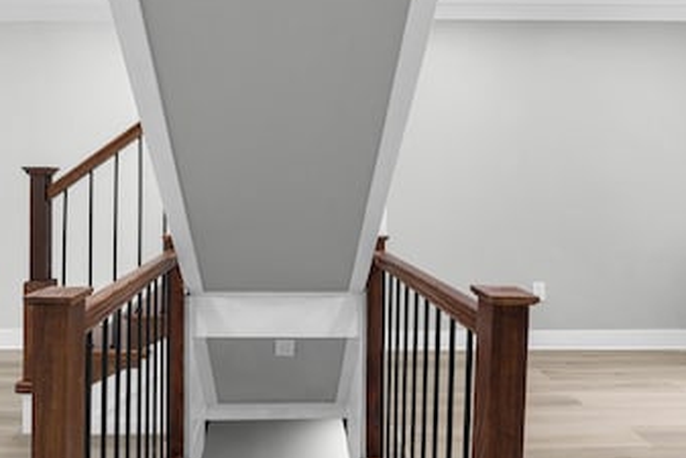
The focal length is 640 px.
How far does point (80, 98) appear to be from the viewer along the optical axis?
418cm

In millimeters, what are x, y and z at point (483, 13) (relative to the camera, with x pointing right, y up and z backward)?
(926, 1469, -4467)

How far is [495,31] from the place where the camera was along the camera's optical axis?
179 inches

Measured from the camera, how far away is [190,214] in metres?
2.12

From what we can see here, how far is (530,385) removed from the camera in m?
3.82

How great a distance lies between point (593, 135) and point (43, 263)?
3.70m

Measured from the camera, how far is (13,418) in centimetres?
297

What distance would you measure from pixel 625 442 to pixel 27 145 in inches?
154

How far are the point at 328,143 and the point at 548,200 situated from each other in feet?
10.3

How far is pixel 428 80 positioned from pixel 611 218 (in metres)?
1.60

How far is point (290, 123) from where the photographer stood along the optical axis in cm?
179

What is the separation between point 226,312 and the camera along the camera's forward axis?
8.63 feet

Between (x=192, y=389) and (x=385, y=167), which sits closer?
(x=385, y=167)

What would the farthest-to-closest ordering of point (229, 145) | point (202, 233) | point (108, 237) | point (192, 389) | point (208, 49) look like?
point (108, 237)
point (192, 389)
point (202, 233)
point (229, 145)
point (208, 49)

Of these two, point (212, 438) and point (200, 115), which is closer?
point (200, 115)

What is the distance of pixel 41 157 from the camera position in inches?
164

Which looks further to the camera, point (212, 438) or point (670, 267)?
point (670, 267)

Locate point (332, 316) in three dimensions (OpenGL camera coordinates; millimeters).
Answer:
(-55, -359, -2672)

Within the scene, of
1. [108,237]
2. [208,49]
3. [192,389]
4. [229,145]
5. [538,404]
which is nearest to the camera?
[208,49]

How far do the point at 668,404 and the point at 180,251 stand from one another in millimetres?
2801

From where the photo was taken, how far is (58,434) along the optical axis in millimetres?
1068

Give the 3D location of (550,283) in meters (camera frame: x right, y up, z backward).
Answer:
(1.41, -0.38, -4.70)

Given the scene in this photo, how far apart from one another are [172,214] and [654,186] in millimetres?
3811
